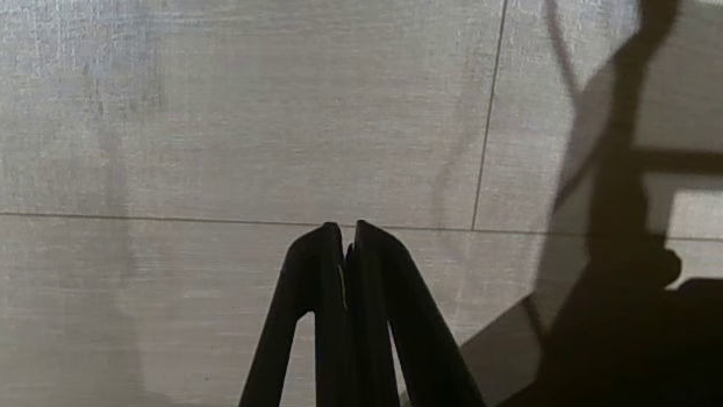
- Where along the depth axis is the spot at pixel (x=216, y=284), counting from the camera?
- It's 0.457 meters away.
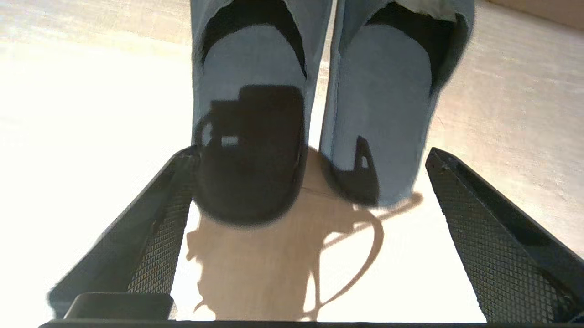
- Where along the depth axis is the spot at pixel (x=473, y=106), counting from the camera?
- It's 0.249 meters away.
